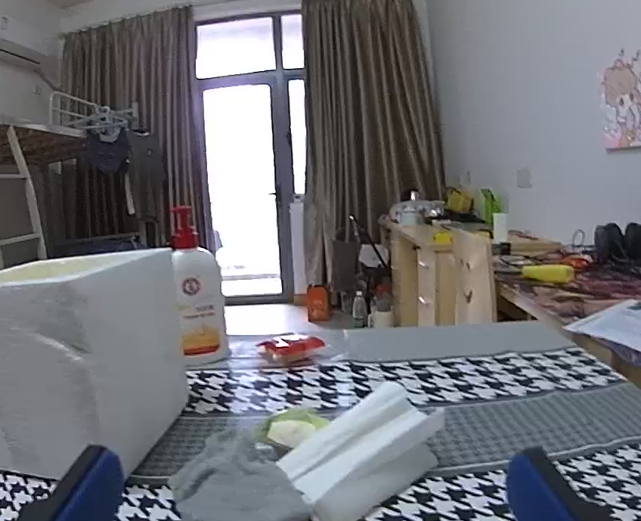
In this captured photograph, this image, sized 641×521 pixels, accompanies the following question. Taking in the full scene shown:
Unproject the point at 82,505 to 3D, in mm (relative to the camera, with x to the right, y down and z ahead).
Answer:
(-51, 51, 79)

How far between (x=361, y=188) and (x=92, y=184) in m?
2.383

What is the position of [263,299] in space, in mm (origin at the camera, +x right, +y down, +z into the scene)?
(-500, 335, 4041)

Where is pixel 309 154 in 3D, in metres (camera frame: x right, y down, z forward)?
(-0.088, -0.875, 3.764)

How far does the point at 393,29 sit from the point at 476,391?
12.631ft

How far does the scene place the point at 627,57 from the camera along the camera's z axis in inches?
44.05

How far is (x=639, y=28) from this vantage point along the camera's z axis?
3.353 ft

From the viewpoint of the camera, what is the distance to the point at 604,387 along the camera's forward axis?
422 millimetres

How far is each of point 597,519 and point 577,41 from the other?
6.092 ft

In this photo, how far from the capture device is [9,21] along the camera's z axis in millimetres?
2701

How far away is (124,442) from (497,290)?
89.2 cm

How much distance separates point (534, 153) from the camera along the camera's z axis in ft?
6.413

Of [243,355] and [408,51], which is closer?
[243,355]

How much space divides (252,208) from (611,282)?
3364mm

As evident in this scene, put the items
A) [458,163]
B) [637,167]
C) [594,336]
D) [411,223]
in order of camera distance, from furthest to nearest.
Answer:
[458,163] → [411,223] → [637,167] → [594,336]

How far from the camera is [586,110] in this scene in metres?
1.440

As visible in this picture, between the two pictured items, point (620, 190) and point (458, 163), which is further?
point (458, 163)

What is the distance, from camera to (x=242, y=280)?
407.7 centimetres

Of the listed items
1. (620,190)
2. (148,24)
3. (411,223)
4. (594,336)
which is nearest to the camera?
(594,336)

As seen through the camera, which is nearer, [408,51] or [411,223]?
[411,223]

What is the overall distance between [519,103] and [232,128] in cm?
258.7

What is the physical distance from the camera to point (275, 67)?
3.854 metres

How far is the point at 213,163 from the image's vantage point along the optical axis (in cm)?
395.9
